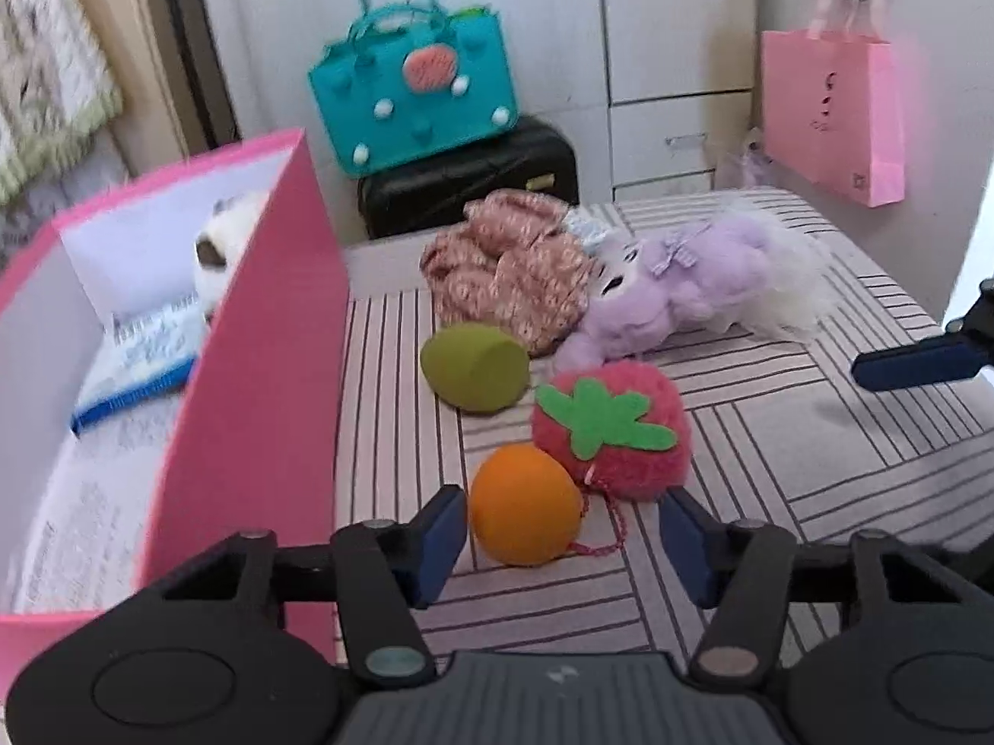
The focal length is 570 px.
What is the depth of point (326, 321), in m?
0.275
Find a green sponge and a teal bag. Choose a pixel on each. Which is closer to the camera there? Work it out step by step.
Green sponge: pixel (476, 366), depth ~ 24.4 cm
Teal bag: pixel (411, 87), depth ~ 73.3 cm
Depths: 24.4 < 73.3
Closer to the camera: green sponge
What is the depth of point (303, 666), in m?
0.055
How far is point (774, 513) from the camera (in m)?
0.211
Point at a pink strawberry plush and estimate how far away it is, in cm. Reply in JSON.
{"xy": [611, 429], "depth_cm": 20.9}
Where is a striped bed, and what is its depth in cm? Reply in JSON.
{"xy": [822, 445], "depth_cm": 23.4}
